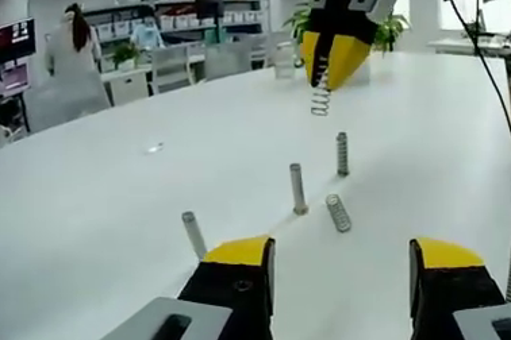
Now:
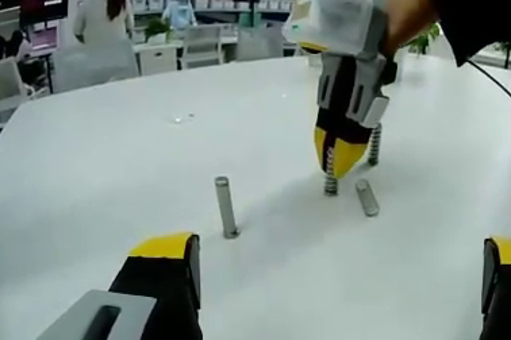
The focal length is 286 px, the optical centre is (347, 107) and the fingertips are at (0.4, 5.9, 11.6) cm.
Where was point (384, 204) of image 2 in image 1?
[356, 217]
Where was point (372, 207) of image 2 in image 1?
[344, 222]
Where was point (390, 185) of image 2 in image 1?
[362, 195]
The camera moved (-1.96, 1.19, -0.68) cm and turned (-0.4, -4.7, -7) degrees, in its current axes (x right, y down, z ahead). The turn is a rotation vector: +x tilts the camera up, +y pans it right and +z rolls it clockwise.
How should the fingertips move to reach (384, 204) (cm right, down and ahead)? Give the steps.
Match in image 1: (356, 217)
Lens distortion: too large to triangulate
Estimated depth ≈ 29.5 cm
Right of the camera ≈ 4.0 cm
Down from the camera ≈ 10.5 cm
From the fingertips = (right, down, depth) - fingertips = (4.0, 10.5, 29.5) - (0.4, 5.9, 11.6) = (3.6, 4.6, 17.9) cm
Would the fingertips close on that exact spot? no
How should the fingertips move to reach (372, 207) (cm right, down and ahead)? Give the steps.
Match in image 1: (344, 222)
Lens distortion: too large to triangulate
Estimated depth ≈ 28.0 cm
Right of the camera ≈ 2.6 cm
Down from the camera ≈ 10.2 cm
From the fingertips = (right, down, depth) - fingertips = (2.6, 10.2, 28.0) - (0.4, 5.9, 11.6) = (2.2, 4.3, 16.4) cm
Would the fingertips close on that exact spot? no
